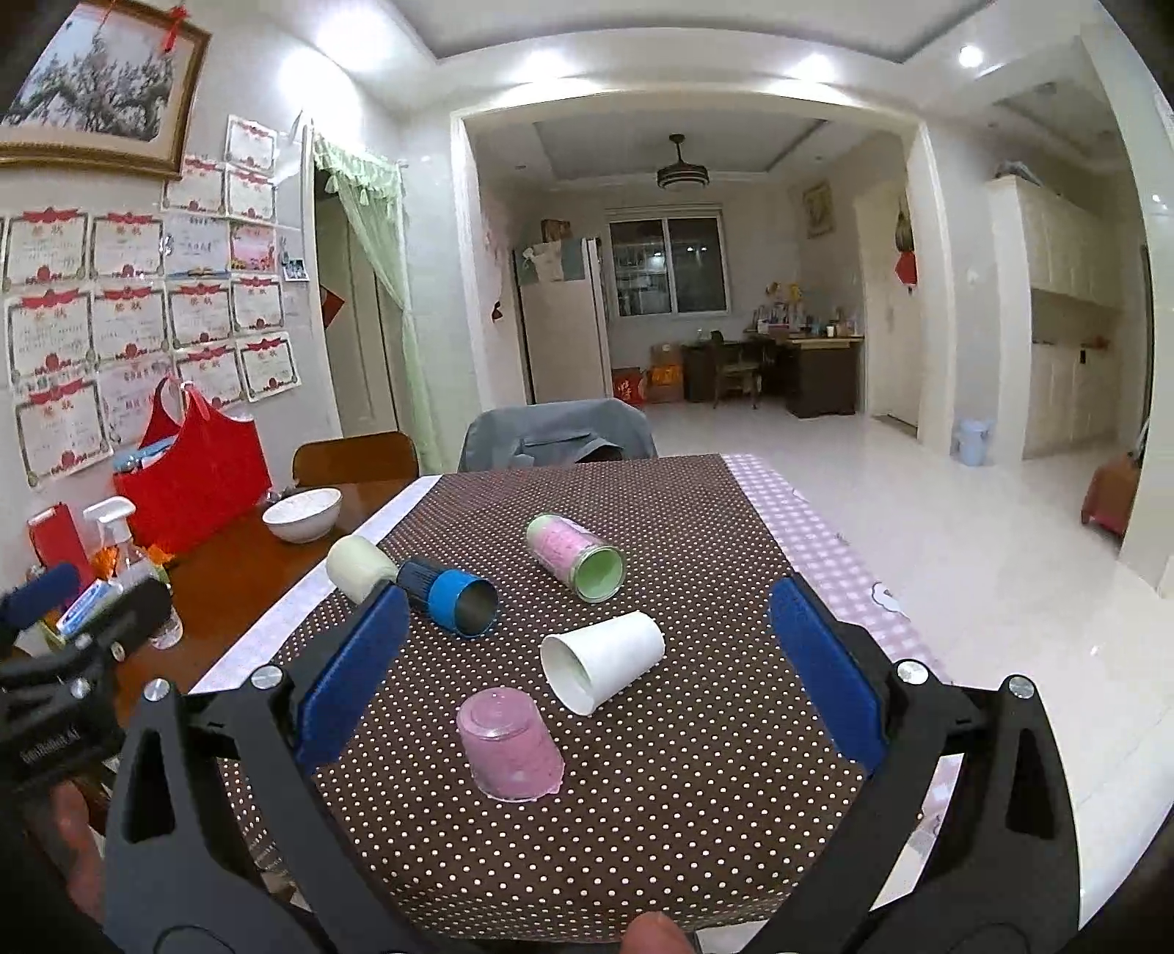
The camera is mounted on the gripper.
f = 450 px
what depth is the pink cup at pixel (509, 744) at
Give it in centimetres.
~24.3 cm
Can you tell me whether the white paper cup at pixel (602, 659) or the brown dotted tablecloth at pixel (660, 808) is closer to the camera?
the brown dotted tablecloth
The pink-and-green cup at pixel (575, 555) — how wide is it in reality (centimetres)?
~6.4 cm
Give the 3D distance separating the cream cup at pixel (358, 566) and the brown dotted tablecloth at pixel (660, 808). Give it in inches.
~16.5 in
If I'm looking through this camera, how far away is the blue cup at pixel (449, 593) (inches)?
~16.9 in
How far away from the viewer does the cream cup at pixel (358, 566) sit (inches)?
~18.9 in
